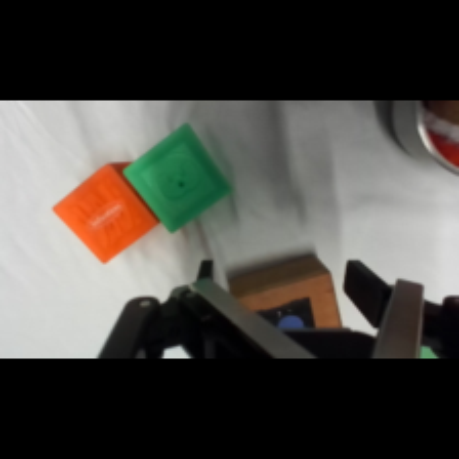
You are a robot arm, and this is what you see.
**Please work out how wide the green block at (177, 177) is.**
approximately 5 cm

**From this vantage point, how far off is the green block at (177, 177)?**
approximately 16 cm

